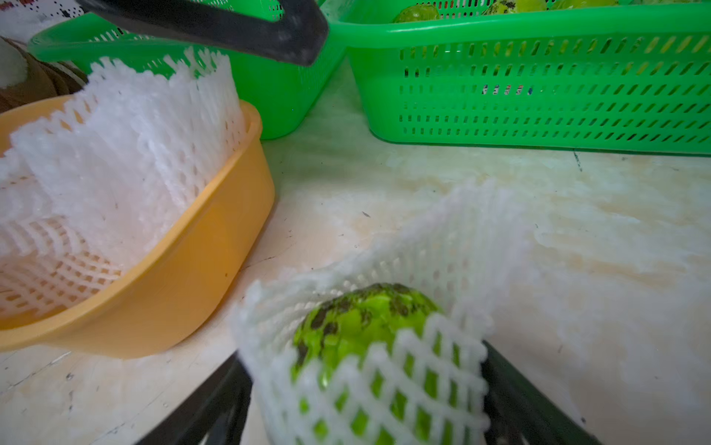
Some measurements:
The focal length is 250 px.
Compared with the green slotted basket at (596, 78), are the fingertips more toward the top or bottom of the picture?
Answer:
Bottom.
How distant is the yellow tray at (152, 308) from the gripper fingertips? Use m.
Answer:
0.092 m.
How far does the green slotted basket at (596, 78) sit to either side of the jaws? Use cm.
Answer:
Right 14.9 cm.
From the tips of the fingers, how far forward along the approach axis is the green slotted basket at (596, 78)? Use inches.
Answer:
4.6 in.
